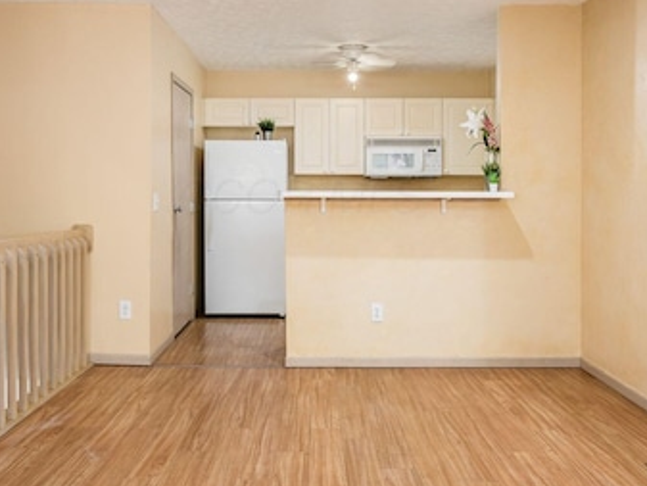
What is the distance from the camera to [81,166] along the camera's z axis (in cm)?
422

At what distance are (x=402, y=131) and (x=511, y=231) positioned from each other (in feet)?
6.95

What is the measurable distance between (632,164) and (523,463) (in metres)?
1.79

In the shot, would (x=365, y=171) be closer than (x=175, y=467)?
No

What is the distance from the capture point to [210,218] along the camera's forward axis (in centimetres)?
593

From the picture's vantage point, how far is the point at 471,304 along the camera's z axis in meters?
4.42

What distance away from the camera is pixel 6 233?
13.9ft

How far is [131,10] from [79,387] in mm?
2365

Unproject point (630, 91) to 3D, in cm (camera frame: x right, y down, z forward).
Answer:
(169, -84, 363)

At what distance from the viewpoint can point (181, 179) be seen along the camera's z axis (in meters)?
5.24

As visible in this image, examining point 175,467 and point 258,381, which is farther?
point 258,381

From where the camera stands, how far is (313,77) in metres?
6.37

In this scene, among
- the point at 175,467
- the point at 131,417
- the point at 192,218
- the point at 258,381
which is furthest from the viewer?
the point at 192,218

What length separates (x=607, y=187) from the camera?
397 centimetres

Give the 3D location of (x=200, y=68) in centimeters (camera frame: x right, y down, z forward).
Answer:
(-117, -166, 606)

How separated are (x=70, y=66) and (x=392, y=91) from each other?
3.27m

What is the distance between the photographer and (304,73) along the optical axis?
20.9 ft

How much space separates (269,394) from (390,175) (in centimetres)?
300

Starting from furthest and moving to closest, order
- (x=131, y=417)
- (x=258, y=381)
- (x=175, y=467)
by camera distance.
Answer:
(x=258, y=381) → (x=131, y=417) → (x=175, y=467)

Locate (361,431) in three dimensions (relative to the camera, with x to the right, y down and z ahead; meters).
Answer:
(0.18, 0.88, 3.18)

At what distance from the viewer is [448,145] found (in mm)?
6199

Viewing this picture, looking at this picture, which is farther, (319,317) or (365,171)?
(365,171)

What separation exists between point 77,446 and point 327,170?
3.86m
